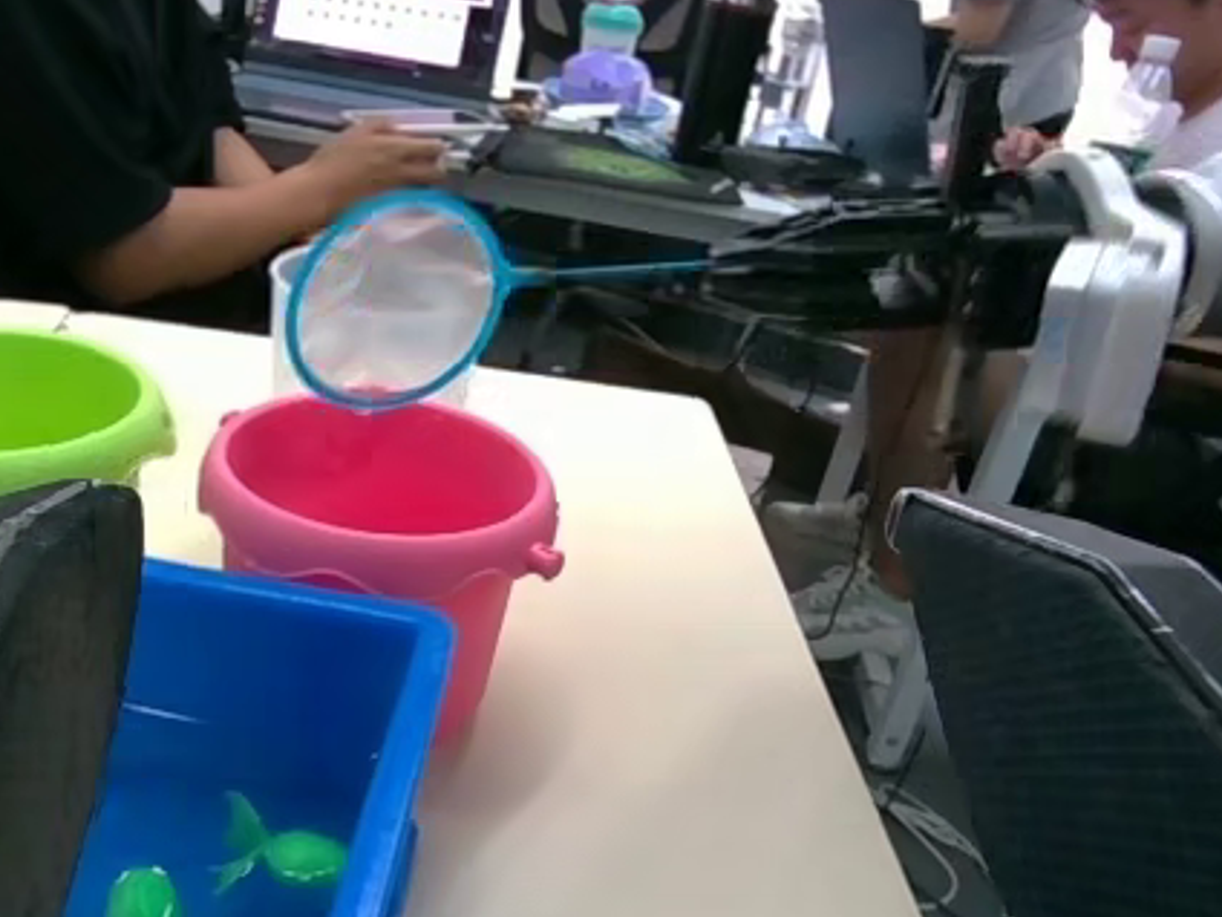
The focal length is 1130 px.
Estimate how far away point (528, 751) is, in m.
0.384
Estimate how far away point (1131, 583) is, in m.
0.071
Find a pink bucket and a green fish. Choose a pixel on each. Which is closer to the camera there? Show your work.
Pink bucket: at (416, 503), depth ~ 39.6 cm
Green fish: at (139, 909), depth ~ 26.5 cm
Depths: 26.5 < 39.6
Closer: green fish
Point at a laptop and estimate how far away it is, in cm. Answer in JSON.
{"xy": [378, 7], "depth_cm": 127.5}
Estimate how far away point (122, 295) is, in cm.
94.5
